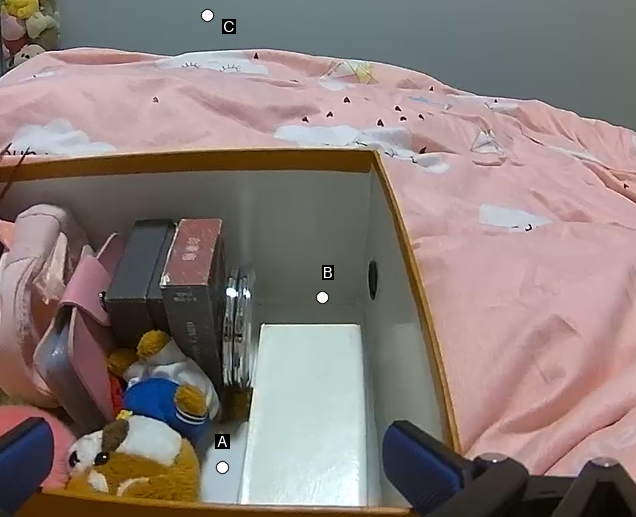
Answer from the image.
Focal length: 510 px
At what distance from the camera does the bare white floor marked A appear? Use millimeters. 242
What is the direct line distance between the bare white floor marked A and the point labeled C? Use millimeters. 2108
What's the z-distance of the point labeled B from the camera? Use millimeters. 354
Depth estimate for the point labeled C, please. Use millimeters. 1973
